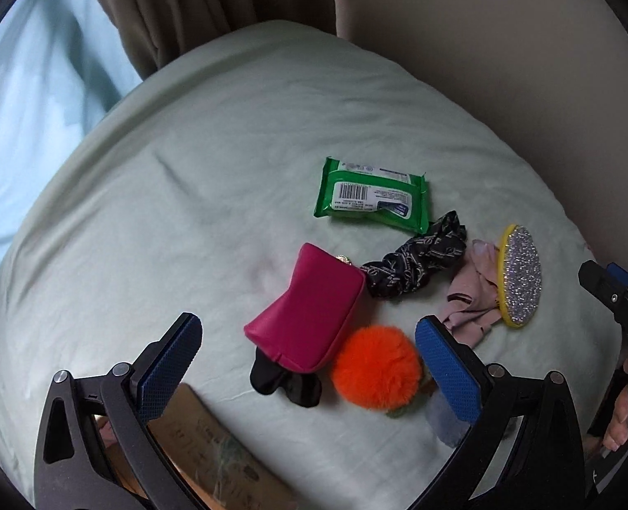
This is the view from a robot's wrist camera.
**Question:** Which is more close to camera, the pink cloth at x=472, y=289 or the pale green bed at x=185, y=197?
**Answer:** Closer: the pink cloth

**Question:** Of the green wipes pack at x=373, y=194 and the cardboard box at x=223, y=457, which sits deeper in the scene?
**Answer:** It would be the green wipes pack.

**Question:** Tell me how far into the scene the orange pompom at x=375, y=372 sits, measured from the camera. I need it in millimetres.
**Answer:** Somewhere near 172 mm.

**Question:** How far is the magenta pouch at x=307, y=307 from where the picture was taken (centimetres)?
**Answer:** Somewhere near 19.9 cm.

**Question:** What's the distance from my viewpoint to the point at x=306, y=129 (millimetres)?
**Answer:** Its depth is about 328 mm.

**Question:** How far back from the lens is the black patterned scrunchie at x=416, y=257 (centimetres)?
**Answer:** About 22.4 cm from the camera.

